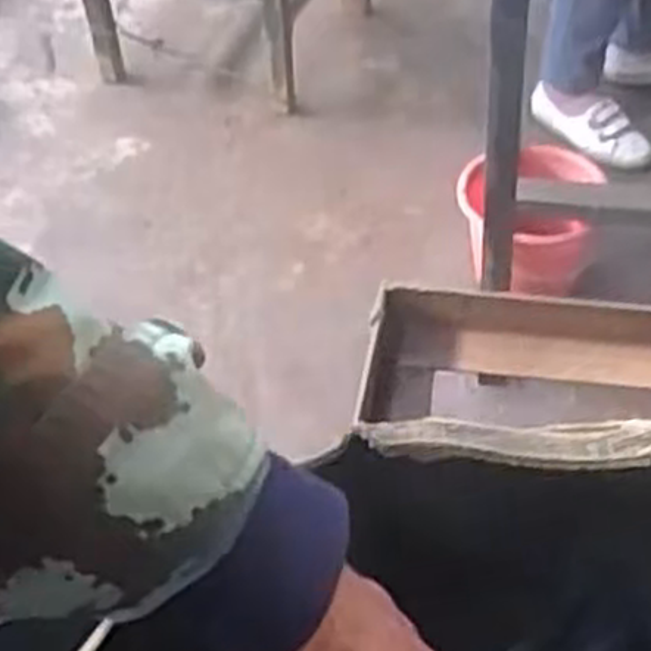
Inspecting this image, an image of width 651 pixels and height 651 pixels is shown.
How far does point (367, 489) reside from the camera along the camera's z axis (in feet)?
1.819

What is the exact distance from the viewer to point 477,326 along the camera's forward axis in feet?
2.470

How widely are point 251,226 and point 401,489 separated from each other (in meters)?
1.364

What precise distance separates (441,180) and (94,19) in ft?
2.612

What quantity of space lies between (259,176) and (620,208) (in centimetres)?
66.2

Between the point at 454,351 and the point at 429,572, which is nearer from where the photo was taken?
the point at 429,572

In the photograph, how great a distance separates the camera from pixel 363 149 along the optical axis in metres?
1.941

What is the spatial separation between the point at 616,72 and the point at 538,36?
0.686 feet

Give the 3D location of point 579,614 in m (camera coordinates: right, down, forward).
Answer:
(0.129, 0.147, 0.568)

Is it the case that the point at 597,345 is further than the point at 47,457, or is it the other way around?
the point at 597,345

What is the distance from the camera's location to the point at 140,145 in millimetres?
2128

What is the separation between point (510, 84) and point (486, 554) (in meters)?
0.801

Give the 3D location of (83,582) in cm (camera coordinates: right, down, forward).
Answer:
(-7.5, 8.1, 36.8)

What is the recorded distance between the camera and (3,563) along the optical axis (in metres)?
0.365

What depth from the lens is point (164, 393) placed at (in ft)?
1.186

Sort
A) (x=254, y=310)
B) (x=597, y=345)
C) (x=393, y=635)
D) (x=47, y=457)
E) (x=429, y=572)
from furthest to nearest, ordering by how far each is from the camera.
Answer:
(x=254, y=310), (x=597, y=345), (x=429, y=572), (x=393, y=635), (x=47, y=457)

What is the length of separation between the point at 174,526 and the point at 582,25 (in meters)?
1.730

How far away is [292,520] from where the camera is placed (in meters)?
0.430

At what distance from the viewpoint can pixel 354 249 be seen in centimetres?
186.4

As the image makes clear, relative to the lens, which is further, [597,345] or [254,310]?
[254,310]

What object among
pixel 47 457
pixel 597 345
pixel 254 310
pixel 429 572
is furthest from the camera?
pixel 254 310

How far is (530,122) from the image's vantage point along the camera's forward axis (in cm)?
201.8

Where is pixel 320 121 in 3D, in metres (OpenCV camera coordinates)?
(-0.005, -0.358, 2.071)
